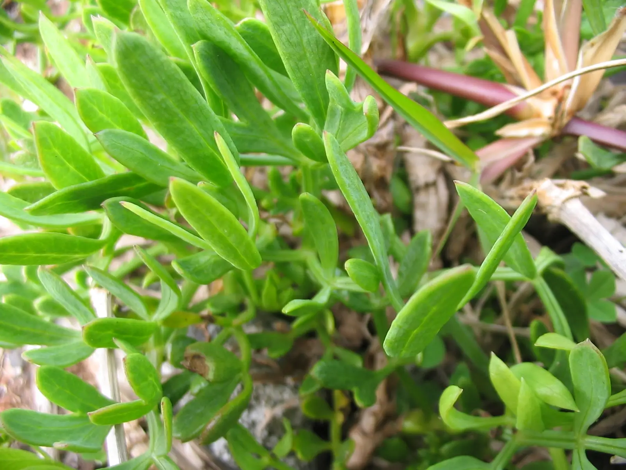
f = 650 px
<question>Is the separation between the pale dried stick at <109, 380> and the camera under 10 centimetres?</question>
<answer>No</answer>
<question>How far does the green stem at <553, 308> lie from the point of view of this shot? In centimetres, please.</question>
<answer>15 centimetres.</answer>
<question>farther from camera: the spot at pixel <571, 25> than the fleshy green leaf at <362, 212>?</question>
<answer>Yes</answer>
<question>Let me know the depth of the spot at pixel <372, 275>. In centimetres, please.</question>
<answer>That's 13 centimetres.</answer>
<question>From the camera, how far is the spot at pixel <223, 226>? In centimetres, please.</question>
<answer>That's 12 centimetres.</answer>
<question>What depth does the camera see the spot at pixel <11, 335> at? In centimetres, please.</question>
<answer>Roughly 14 centimetres from the viewpoint.</answer>
